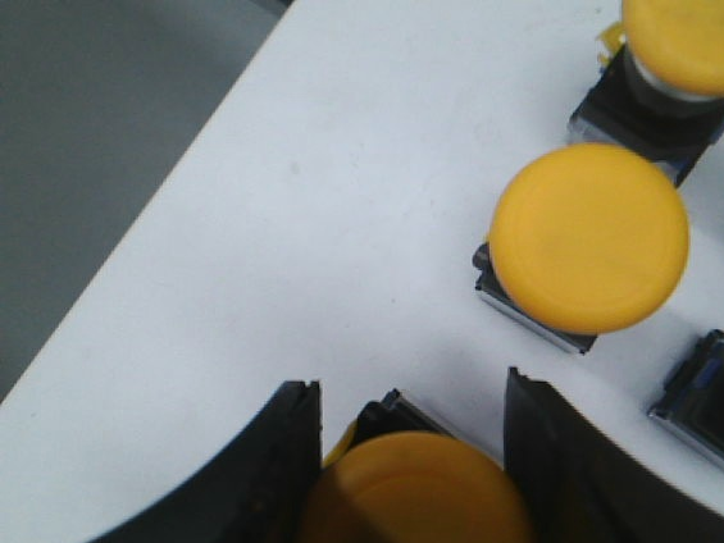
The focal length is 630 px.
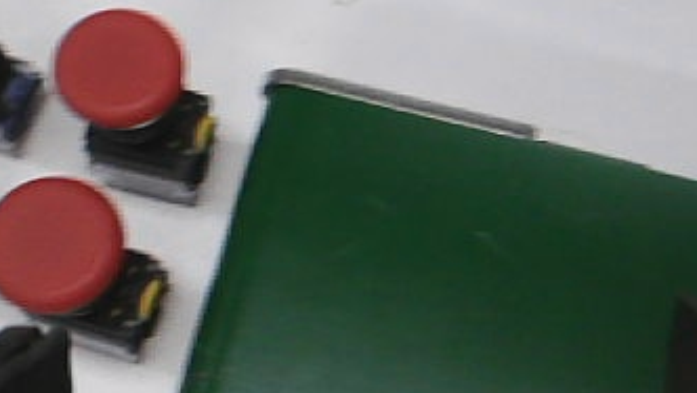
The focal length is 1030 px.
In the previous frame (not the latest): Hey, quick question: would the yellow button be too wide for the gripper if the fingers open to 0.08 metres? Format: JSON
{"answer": false}

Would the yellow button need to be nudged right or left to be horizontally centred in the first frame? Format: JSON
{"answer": "left"}

